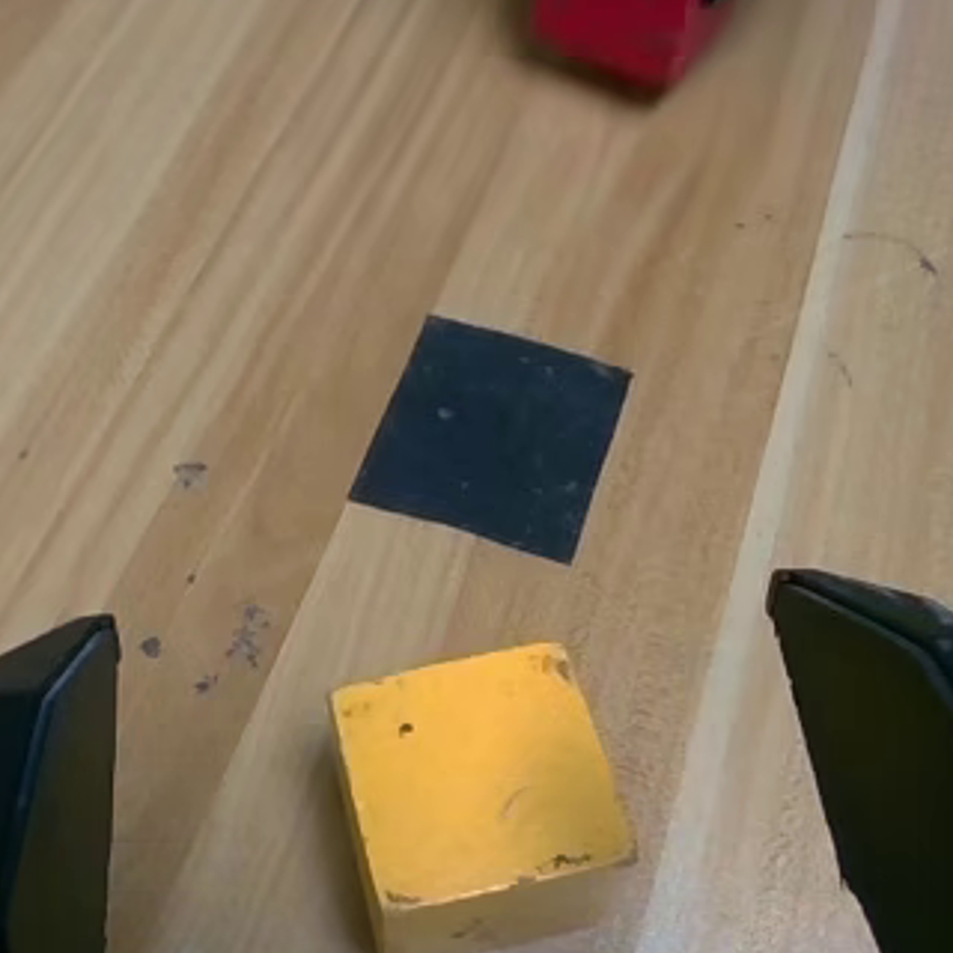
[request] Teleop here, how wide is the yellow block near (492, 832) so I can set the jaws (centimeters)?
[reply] About 4.1 cm.
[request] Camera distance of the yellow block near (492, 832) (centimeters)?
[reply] About 18.1 cm.
